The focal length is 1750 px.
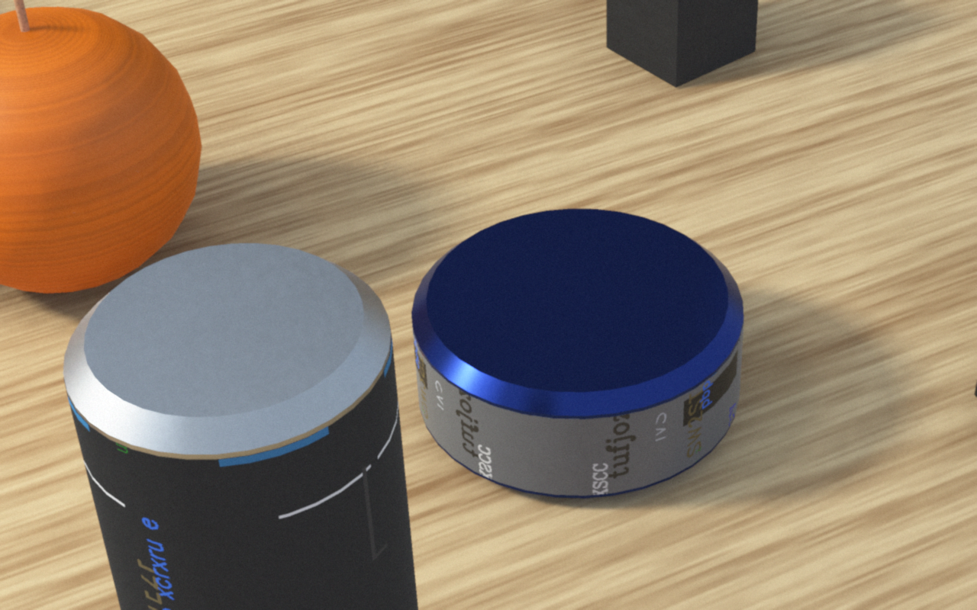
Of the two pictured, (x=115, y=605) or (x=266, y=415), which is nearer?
(x=266, y=415)

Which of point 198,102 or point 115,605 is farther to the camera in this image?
point 198,102

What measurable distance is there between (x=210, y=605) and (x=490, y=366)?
15.2 cm

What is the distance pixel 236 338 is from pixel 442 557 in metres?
0.158

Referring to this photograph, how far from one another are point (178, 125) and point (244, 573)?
23.6 centimetres

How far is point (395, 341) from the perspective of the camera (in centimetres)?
49.1

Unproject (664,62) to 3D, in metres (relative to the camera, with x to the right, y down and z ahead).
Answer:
(0.059, -0.082, 0.591)

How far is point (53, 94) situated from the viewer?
0.467m

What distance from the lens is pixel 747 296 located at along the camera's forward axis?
50.1cm

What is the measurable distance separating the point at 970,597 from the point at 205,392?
0.215 m

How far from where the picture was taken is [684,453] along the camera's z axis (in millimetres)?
435

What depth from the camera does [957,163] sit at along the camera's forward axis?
550mm

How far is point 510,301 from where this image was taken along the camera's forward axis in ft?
1.464

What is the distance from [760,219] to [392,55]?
159 mm

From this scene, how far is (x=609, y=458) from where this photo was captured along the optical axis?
425 mm

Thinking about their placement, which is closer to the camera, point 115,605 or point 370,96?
point 115,605

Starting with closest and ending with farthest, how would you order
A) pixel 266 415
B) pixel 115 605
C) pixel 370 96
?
pixel 266 415 → pixel 115 605 → pixel 370 96

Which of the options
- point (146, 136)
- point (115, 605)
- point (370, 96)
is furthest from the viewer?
point (370, 96)

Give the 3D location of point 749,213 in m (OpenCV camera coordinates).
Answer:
(0.079, -0.028, 0.533)

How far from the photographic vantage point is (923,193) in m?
0.538

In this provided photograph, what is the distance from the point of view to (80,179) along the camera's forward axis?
0.468 metres

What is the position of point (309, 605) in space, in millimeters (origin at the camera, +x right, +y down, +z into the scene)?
(-29, 49, 288)

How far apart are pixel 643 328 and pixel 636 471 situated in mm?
36
